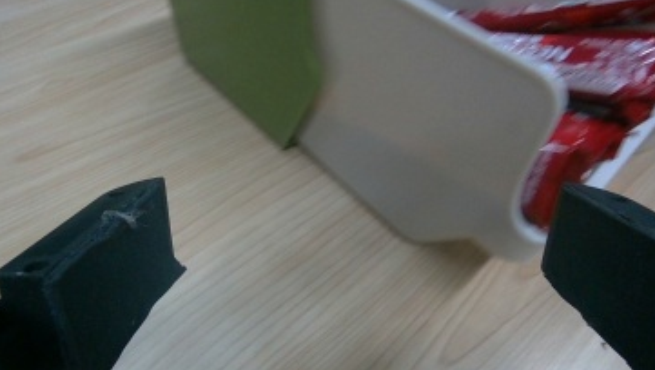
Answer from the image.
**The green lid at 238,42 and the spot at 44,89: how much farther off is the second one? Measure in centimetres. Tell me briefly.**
Around 5.3 cm deeper.

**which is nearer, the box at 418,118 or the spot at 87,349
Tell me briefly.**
Should be the spot at 87,349.

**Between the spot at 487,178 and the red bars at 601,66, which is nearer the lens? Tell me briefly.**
The spot at 487,178 is in front.

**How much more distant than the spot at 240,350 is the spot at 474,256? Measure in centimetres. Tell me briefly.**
The gap is 3.1 cm.

